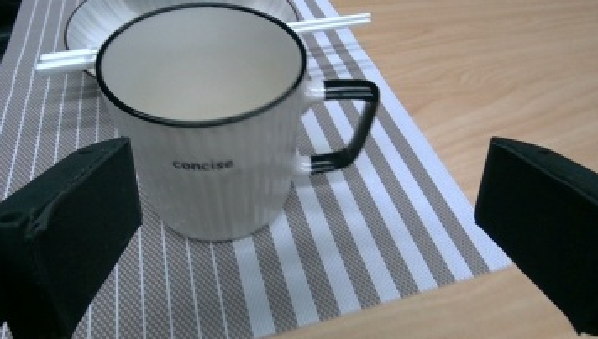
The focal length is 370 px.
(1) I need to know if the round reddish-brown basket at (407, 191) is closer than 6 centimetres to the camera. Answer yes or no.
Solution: round reddish-brown basket not visible
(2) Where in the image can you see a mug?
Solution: (209, 131)
